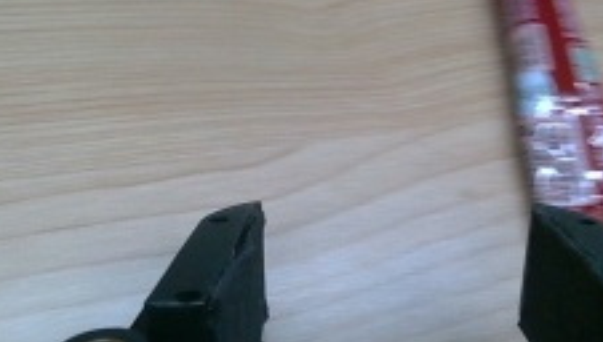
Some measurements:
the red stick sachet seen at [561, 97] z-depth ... 144 millimetres
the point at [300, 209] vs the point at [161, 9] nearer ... the point at [300, 209]
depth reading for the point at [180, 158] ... 136 millimetres
